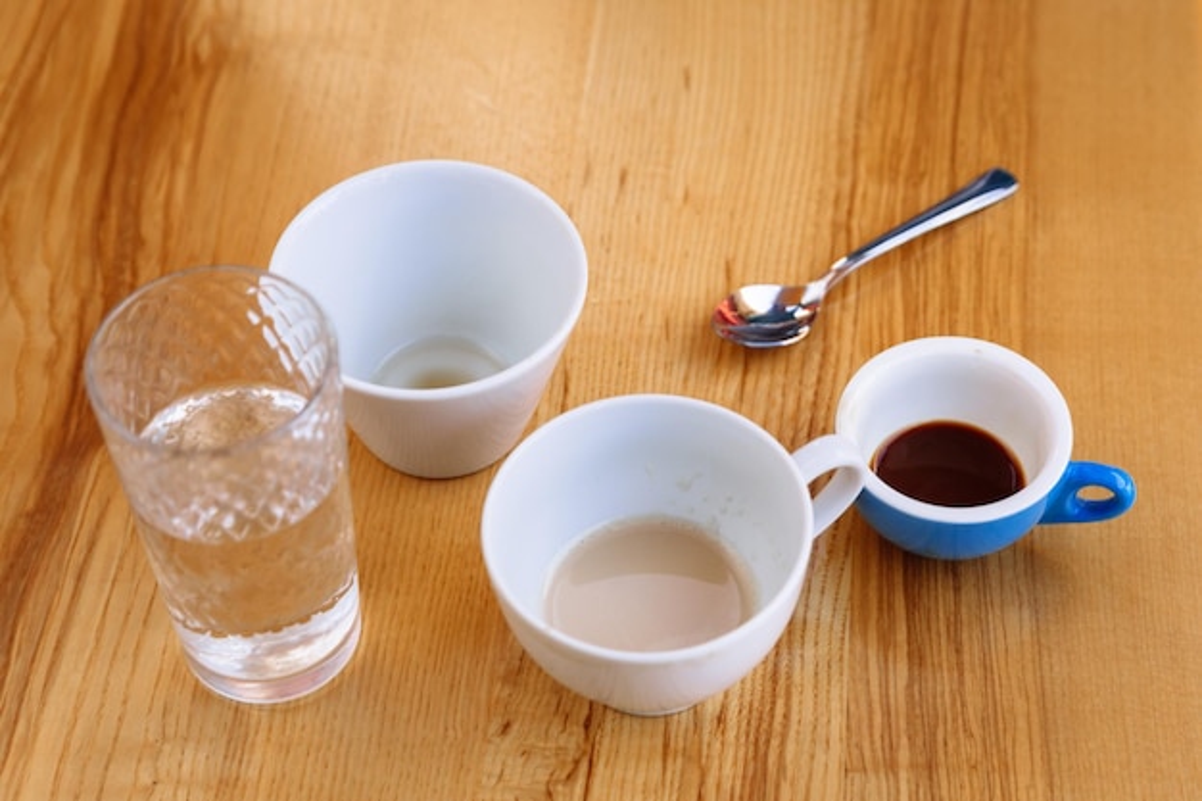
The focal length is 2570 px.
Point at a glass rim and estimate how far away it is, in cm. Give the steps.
Location: (225, 448)
Edge pixels: (85, 381), (336, 348)
Size in pixels = sqrt((336 - 85)^2 + (381 - 348)^2) = 253 px
True size ≈ 6.8 cm
Distance from the camera = focal length * true size / size in pixels = 2570 * 6.8 / 253 = 69.1 cm
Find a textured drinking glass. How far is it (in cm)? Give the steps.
Location: (235, 475)
Edge pixels: (189, 271), (288, 698)
Size in pixels = sqrt((288 - 189)^2 + (698 - 271)^2) = 438 px
True size ≈ 12.4 cm
Distance from the camera = focal length * true size / size in pixels = 2570 * 12.4 / 438 = 72.8 cm
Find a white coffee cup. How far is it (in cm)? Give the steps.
Location: (667, 485)
Edge pixels: (490, 577), (866, 477)
Size in pixels = sqrt((866 - 490)^2 + (577 - 477)^2) = 389 px
True size ≈ 11.5 cm
Distance from the camera = focal length * true size / size in pixels = 2570 * 11.5 / 389 = 76.0 cm
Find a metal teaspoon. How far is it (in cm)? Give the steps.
Location: (807, 298)
Edge pixels: (722, 337), (1010, 175)
Size in pixels = sqrt((1010 - 722)^2 + (337 - 175)^2) = 330 px
True size ≈ 10.9 cm
Distance from the camera = focal length * true size / size in pixels = 2570 * 10.9 / 330 = 84.9 cm
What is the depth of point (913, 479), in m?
0.792
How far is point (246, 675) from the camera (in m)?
0.749
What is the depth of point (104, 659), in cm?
76.5
